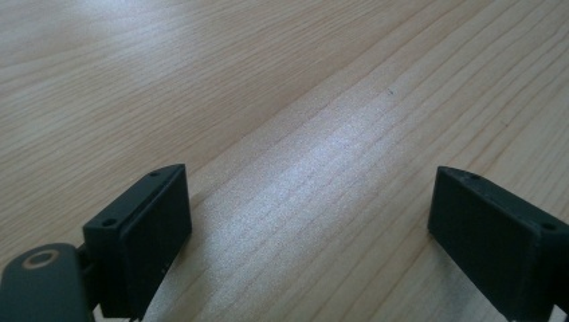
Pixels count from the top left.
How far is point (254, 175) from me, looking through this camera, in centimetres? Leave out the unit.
10.9
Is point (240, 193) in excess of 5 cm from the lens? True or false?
true
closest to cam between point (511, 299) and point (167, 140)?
point (511, 299)
